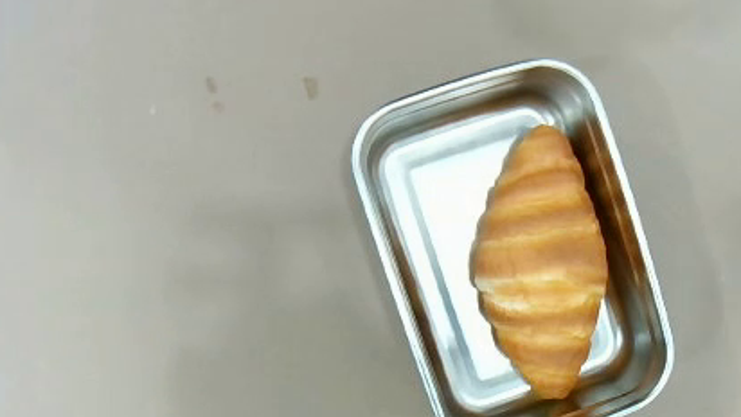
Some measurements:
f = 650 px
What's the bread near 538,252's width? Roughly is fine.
~69 millimetres
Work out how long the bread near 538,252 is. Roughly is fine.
~128 millimetres
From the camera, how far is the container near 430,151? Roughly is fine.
~356 millimetres
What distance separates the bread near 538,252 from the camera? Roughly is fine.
~322 millimetres
